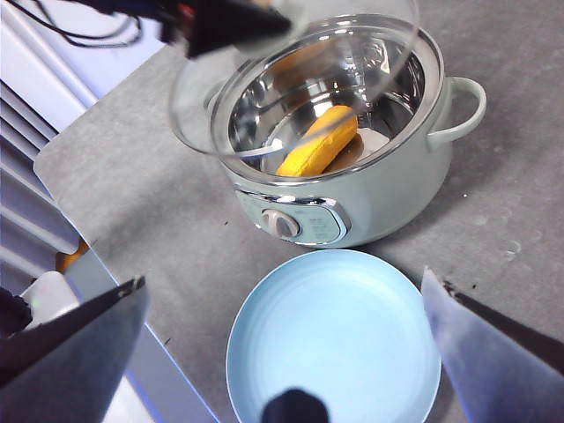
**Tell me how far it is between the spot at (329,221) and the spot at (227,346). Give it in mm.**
~166 mm

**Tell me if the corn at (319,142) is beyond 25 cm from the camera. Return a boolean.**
true

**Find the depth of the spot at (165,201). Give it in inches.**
~23.0 in

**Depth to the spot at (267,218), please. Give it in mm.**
~394 mm

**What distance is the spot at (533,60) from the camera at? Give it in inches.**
~19.7 in

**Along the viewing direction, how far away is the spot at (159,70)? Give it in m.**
~0.804 m

